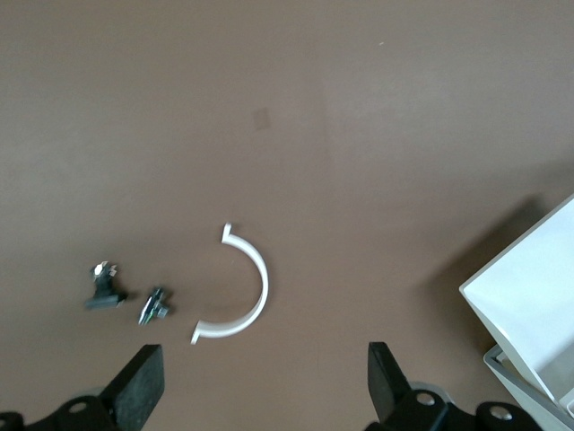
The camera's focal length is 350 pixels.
1. Farther one, the spot at x=275, y=410 or the spot at x=27, y=77? Return JSON.
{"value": "spot at x=275, y=410"}
2. Compute the depth of the spot at x=251, y=347 in camera coordinates. Report lengths in inches. Return JSON.
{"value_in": 22.6}
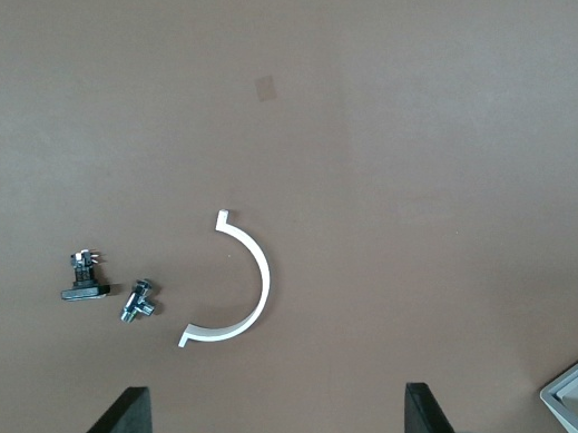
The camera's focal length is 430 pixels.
3. Compute the depth of the spot at x=511, y=429 in camera coordinates. Report lengths in inches. Return JSON.
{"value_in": 23.3}
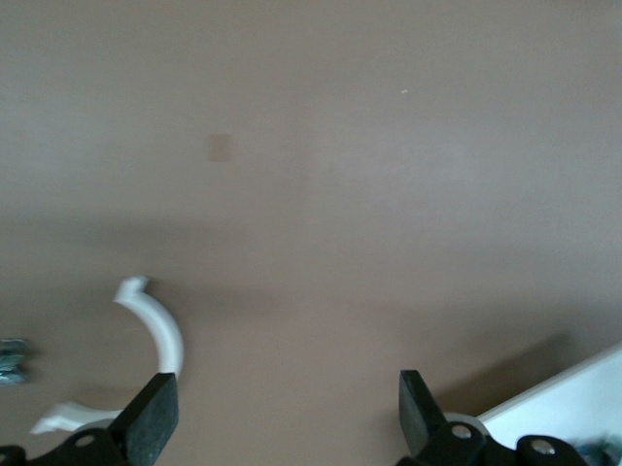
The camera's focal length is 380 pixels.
4. Compute the depth of the spot at x=417, y=88 in camera coordinates. Report lengths in inches. Return JSON.
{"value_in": 16.6}
